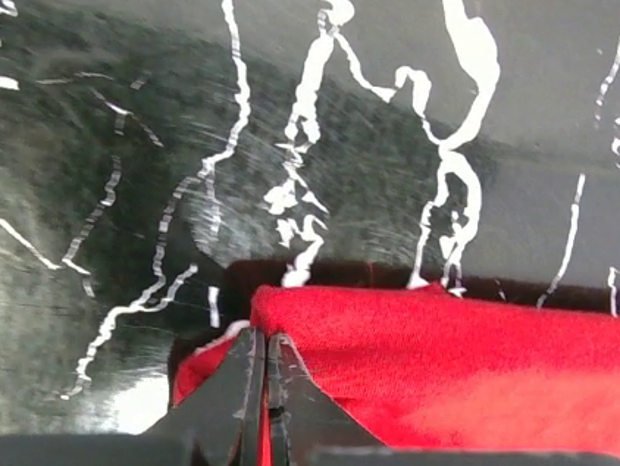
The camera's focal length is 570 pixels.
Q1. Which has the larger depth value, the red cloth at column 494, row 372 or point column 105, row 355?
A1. the red cloth at column 494, row 372

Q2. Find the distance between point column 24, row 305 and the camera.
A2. 13.4 cm

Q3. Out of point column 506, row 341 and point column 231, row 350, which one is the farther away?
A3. point column 506, row 341

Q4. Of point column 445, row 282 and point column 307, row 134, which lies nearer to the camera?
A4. point column 307, row 134

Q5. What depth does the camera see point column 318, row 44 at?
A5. 14.9 cm

